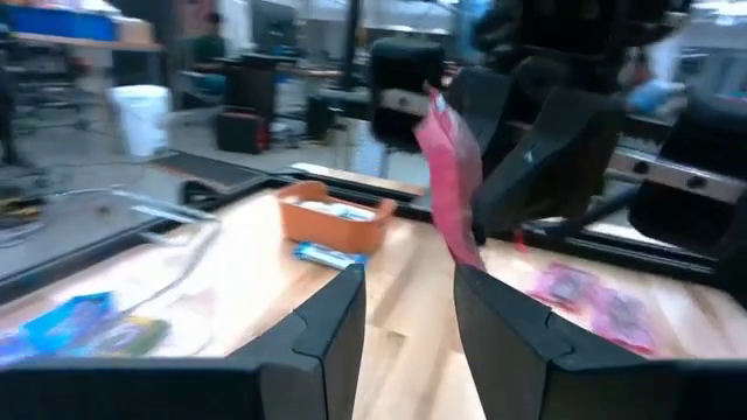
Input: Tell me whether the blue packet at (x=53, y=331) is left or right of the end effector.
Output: Left
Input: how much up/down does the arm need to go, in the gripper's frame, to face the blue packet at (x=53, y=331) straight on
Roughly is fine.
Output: Down 142 mm
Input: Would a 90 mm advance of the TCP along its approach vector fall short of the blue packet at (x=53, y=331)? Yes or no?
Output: Yes
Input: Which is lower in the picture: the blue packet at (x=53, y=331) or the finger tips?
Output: The blue packet at (x=53, y=331)
